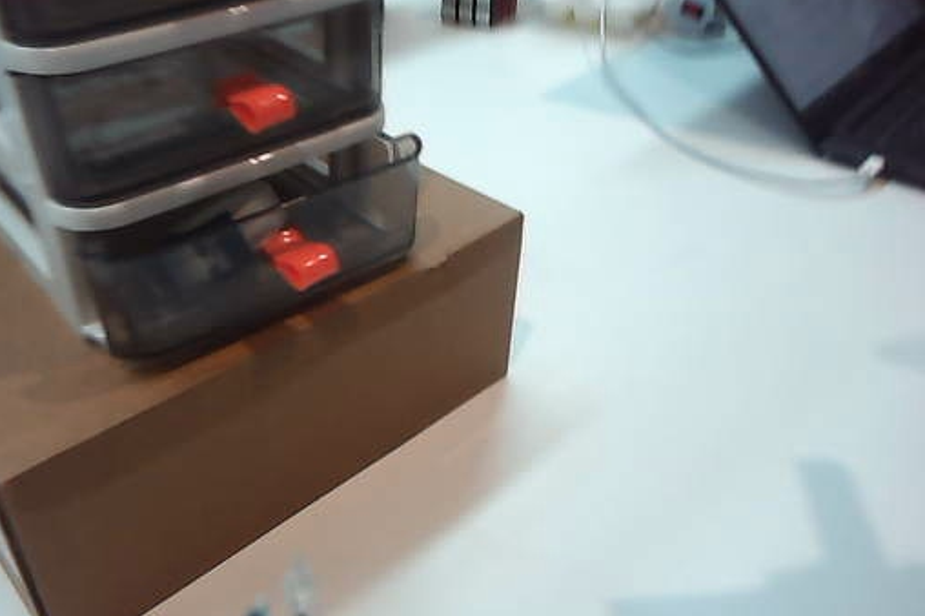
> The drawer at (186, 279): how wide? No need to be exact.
0.05 m
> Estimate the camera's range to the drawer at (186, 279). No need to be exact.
0.27 m
